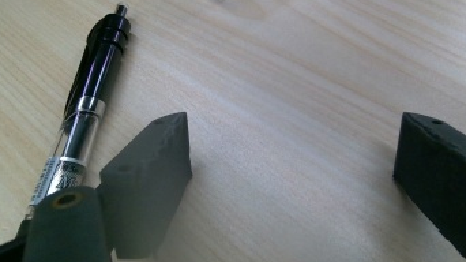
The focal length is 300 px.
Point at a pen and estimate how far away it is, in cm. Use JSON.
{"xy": [91, 89], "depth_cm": 11.2}
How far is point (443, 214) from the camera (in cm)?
7.1
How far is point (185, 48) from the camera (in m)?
0.133
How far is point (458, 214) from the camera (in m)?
0.066
